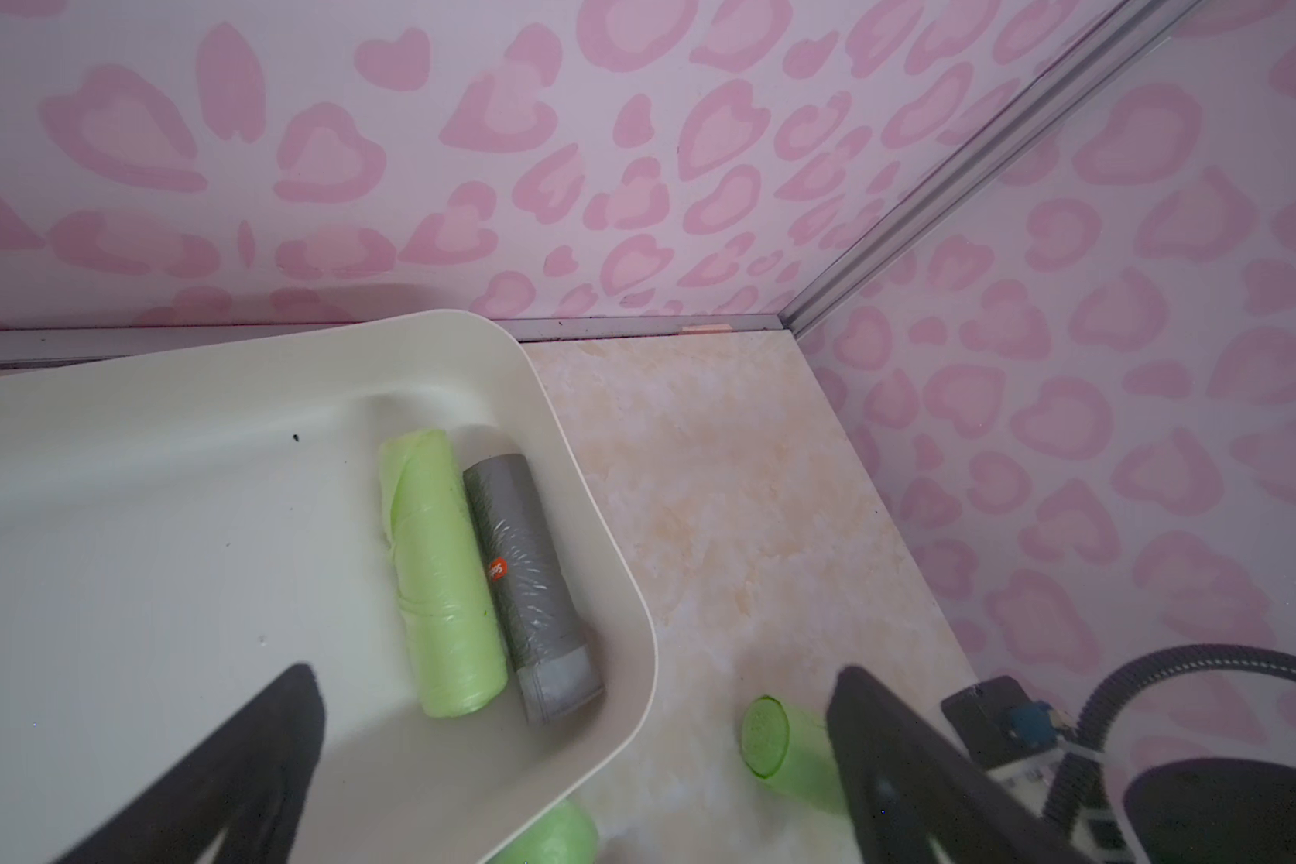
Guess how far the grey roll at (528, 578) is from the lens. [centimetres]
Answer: roughly 31.0 cm
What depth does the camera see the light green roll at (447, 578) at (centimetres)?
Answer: roughly 28.3 cm
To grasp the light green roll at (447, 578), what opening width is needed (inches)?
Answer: roughly 1.8 in
